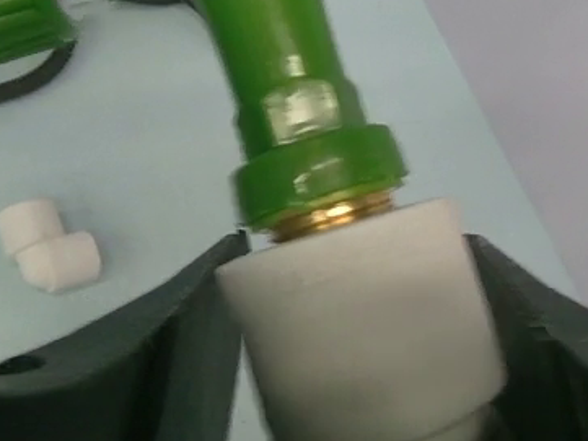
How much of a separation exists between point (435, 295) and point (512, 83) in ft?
2.122

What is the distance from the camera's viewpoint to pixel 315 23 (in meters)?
0.095

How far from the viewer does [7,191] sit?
454mm

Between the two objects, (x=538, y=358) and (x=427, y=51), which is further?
(x=427, y=51)

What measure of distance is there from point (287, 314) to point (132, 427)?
0.023 metres

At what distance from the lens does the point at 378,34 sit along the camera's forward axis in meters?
0.686

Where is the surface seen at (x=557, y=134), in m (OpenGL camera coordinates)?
(0.277, 0.090, -0.641)

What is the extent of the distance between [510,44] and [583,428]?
666 mm

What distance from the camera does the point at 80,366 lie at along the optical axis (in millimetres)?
79

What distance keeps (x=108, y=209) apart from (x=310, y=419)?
0.416m

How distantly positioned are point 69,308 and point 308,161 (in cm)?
38.9

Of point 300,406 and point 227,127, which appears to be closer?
point 300,406

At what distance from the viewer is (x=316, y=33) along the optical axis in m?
0.095

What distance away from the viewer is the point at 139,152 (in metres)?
0.508

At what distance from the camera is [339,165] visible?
90 mm

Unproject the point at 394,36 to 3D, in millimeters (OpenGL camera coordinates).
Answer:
(114, 207, -697)

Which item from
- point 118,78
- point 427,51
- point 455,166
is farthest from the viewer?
point 427,51

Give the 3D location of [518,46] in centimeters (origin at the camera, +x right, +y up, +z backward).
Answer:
(24.2, 18.8, -65.5)

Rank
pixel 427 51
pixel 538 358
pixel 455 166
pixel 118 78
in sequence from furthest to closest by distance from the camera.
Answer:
1. pixel 427 51
2. pixel 455 166
3. pixel 118 78
4. pixel 538 358

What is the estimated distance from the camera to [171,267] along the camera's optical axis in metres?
0.484

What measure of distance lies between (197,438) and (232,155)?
44.6cm

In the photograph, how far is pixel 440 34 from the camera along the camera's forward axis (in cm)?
73.5
